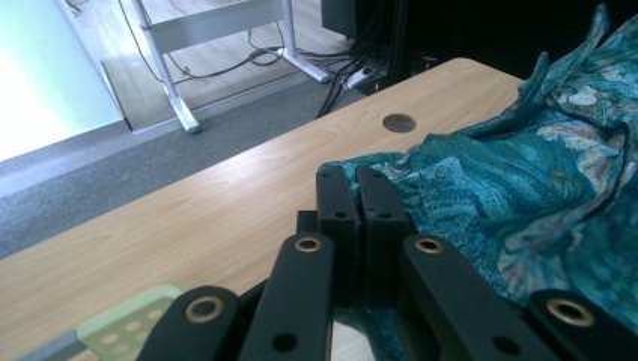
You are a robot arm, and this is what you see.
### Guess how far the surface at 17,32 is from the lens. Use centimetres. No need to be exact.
116 centimetres

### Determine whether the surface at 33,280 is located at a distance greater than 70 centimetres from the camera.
no

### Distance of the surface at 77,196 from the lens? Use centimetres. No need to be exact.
132 centimetres

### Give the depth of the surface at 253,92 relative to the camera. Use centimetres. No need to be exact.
181 centimetres

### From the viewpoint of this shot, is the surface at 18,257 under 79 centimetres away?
yes

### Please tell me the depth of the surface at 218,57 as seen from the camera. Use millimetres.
2145 millimetres

